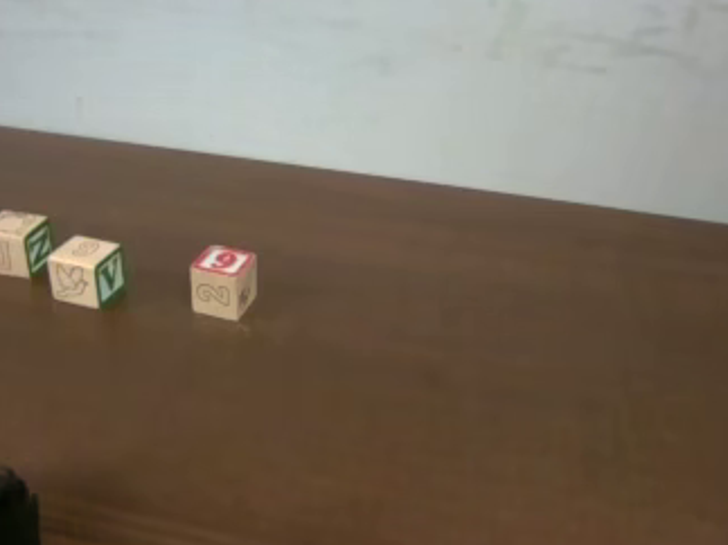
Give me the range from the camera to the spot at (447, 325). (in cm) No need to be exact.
45 centimetres

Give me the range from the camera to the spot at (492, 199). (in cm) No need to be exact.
62 centimetres

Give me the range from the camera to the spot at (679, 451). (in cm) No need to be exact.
37 centimetres

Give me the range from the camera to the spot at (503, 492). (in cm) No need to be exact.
34 centimetres

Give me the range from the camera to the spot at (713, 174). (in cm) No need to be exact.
59 centimetres

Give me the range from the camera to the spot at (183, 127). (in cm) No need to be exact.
65 centimetres

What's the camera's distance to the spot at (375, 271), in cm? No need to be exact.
50 centimetres

